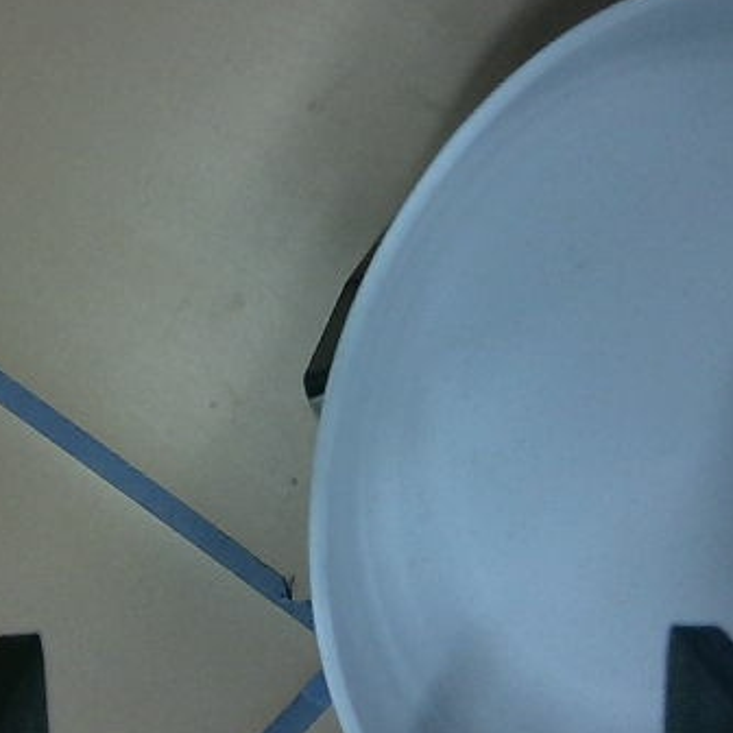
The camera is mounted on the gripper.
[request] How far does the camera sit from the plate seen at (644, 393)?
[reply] about 10 in
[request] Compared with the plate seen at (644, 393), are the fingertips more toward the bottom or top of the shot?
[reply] bottom
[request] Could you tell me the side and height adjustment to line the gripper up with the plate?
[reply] 3 in to the right / 1 in up
